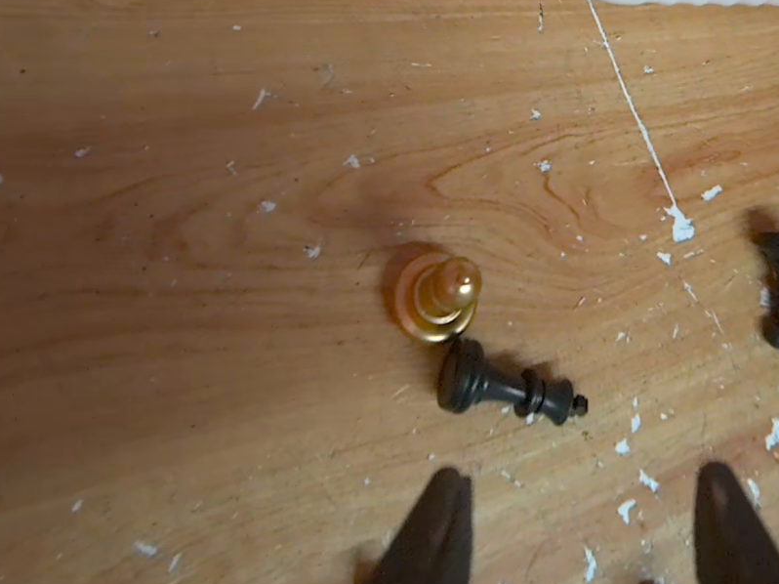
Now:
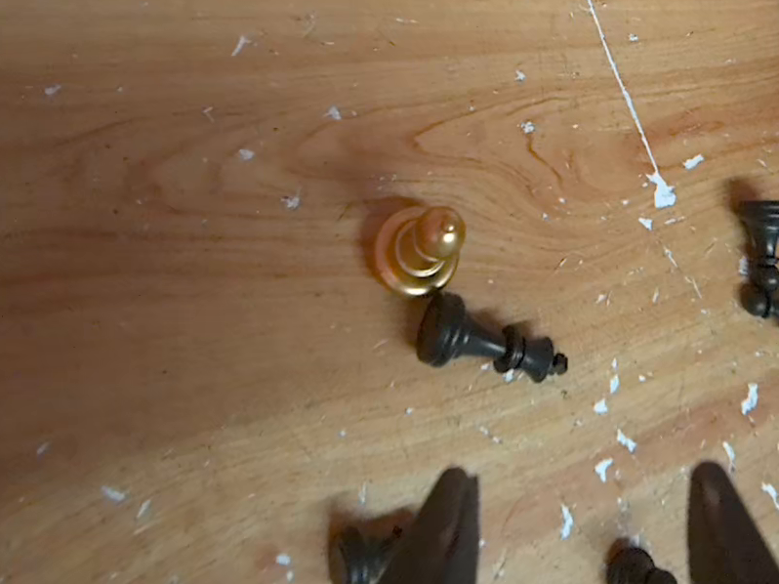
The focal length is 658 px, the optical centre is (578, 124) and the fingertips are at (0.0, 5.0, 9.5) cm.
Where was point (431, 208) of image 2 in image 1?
[448, 257]
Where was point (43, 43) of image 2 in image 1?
[73, 106]
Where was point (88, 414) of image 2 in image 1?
[120, 470]
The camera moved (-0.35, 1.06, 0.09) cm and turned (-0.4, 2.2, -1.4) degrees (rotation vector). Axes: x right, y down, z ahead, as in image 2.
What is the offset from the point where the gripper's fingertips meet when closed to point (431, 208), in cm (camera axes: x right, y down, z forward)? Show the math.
Match in image 1: (448, 257)
Lens distortion: small, but non-square pixels can throw off triangulation
Depth ≈ 17.1 cm
Right of the camera = (x - centre x) · depth / focal length = (431 - 578) · 17.1 / 658 = -3.8 cm
Down from the camera = (y - centre y) · depth / focal length = (208 - 124) · 17.1 / 658 = 2.2 cm
Offset = (right, down, depth) - fingertips = (-3.8, 2.2, 17.1) - (0.0, 5.0, 9.5) = (-3.8, -2.8, 7.6) cm
Between the fingers? no
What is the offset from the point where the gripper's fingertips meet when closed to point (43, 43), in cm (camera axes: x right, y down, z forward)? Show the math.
Match in image 1: (73, 106)
Lens distortion: small, but non-square pixels can throw off triangulation
Depth ≈ 17.3 cm
Right of the camera = (x - centre x) · depth / focal length = (43 - 578) · 17.3 / 658 = -14.1 cm
Down from the camera = (y - centre y) · depth / focal length = (43 - 124) · 17.3 / 658 = -2.1 cm
Offset = (right, down, depth) - fingertips = (-14.1, -2.1, 17.3) - (0.0, 5.0, 9.5) = (-14.1, -7.1, 7.8) cm
Between the fingers? no
